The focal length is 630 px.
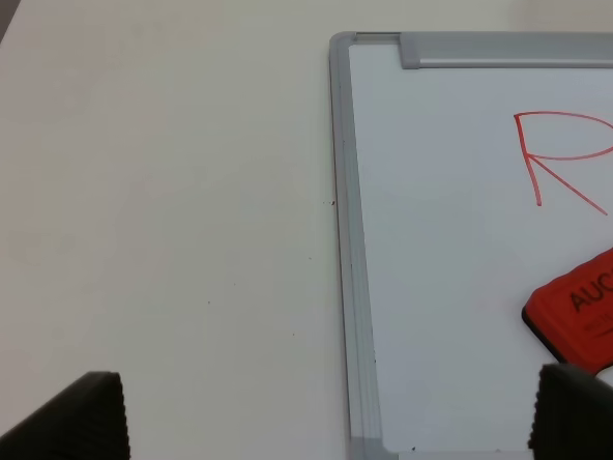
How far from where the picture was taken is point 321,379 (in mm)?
366

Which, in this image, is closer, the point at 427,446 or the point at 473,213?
the point at 427,446

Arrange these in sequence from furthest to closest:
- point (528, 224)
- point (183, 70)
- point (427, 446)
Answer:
1. point (183, 70)
2. point (528, 224)
3. point (427, 446)

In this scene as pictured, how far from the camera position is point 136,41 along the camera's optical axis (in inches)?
22.06

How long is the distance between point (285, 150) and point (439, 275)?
6.01 inches

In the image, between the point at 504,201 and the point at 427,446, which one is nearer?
the point at 427,446

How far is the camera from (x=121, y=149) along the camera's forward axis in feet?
1.567

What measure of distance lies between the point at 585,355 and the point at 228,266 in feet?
0.721

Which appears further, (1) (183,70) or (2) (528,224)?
(1) (183,70)

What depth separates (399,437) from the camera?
34.5 cm

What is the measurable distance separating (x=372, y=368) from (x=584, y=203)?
0.669ft

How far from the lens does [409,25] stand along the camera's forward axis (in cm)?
58.2

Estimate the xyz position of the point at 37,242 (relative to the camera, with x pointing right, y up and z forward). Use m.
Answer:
(-0.179, -0.009, 0.422)

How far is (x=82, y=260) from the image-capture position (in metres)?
0.414

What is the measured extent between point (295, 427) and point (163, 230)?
0.164m

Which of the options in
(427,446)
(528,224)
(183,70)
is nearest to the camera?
(427,446)

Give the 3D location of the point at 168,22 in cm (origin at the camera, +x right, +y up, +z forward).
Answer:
(-12.6, 19.0, 57.9)

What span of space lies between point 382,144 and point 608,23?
273mm

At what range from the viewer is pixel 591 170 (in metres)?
0.471

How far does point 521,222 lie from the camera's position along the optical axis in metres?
0.439

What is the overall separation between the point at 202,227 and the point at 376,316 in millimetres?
134

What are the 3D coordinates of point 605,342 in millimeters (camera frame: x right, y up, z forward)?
(169, -64, 362)

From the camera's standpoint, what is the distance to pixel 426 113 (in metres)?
0.507
